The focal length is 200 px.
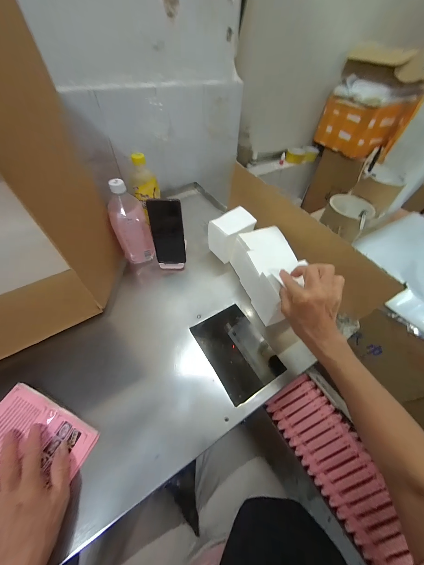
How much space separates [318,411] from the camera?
38.2 centimetres

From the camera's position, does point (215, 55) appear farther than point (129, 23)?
Yes

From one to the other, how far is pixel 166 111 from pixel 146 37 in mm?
139

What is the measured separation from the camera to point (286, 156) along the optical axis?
3.259 ft

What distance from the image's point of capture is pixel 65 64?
38.5 centimetres

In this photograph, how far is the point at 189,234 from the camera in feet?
1.962

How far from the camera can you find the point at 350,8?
3.042ft

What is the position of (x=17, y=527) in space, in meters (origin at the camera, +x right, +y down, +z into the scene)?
(-0.219, 0.277, 0.224)

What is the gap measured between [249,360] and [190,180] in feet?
2.143

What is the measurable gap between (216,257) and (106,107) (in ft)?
1.527

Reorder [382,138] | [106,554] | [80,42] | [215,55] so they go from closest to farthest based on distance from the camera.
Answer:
[106,554] < [80,42] < [215,55] < [382,138]

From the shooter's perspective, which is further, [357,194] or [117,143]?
[117,143]

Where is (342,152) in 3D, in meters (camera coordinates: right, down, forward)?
(0.606, -0.606, 0.922)

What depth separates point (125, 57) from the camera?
45.4 cm

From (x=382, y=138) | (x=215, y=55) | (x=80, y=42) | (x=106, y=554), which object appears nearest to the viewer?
(x=106, y=554)

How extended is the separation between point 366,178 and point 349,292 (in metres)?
0.282

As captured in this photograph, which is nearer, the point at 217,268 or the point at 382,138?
the point at 217,268

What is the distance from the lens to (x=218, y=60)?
0.562 m

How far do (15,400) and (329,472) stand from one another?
0.549 metres

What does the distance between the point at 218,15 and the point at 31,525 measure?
101.3 centimetres

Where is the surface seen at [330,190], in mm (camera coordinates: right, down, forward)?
(627, -486, 1053)

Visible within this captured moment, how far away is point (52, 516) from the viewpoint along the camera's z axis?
0.234 metres

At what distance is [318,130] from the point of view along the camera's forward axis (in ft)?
3.199
